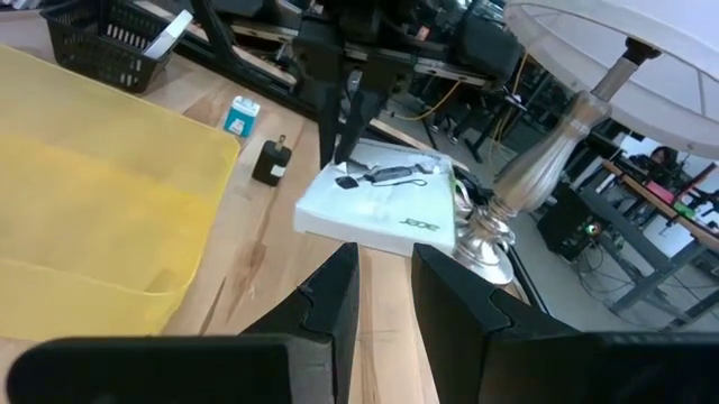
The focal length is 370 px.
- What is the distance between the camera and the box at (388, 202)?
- It's roughly 205mm from the lens.
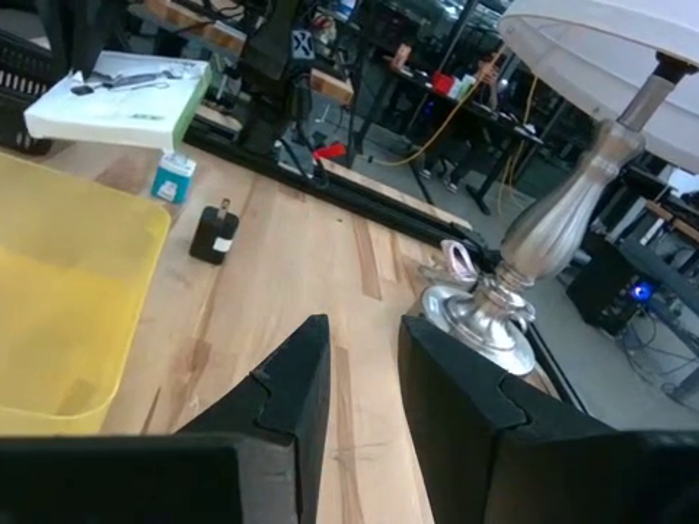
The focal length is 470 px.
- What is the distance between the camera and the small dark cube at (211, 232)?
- It's roughly 397mm from the lens.
